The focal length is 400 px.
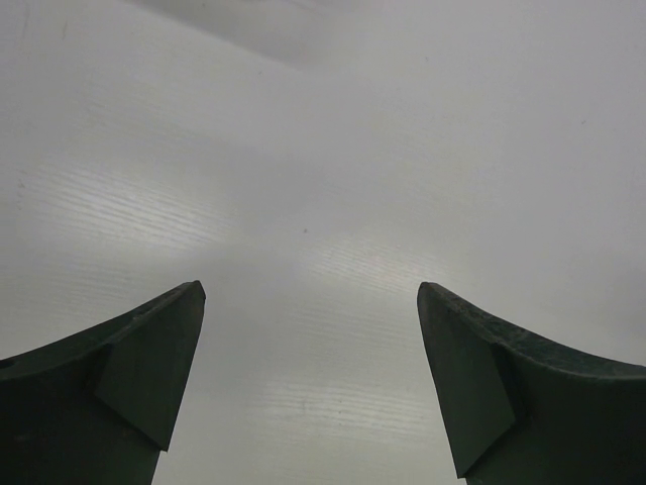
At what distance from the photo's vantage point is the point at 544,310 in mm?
369

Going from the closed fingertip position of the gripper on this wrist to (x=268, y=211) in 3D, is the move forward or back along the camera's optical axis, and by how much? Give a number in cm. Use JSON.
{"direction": "forward", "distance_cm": 14.6}

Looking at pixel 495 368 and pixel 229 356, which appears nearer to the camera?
pixel 495 368

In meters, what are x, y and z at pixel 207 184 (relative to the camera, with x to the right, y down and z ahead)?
(-0.083, -0.043, 0.283)

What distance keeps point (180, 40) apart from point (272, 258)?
169 mm

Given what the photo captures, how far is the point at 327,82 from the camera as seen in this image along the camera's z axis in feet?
1.019

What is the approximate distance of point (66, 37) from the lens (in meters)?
0.259

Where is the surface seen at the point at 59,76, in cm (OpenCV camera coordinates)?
(-17.4, -11.0, 25.7)

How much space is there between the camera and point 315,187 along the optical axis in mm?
306

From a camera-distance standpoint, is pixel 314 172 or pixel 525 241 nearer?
pixel 314 172

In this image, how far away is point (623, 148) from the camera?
0.404m

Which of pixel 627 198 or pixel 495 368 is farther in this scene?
pixel 627 198

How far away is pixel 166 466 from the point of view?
0.888 ft

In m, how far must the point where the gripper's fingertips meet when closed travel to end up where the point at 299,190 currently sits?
0.164

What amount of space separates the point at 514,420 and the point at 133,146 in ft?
0.905

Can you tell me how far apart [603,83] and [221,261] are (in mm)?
419

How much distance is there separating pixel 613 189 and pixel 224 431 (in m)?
0.435

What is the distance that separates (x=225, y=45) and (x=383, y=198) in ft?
0.545

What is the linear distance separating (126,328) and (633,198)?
0.493 meters

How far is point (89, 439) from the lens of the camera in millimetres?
78

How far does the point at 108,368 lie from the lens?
0.085 metres

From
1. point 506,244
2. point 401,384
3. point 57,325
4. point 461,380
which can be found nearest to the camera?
point 461,380

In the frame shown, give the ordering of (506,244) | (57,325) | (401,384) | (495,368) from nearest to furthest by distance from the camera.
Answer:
(495,368) < (57,325) < (401,384) < (506,244)

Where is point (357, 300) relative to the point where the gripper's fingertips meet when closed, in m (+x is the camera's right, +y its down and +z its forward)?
(0.034, 0.029, 0.165)

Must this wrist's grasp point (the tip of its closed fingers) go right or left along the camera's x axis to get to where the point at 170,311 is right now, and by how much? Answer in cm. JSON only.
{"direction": "left", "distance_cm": 4.1}

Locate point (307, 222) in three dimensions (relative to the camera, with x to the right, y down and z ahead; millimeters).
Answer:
(-12, -16, 304)

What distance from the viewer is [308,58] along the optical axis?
1.005 ft
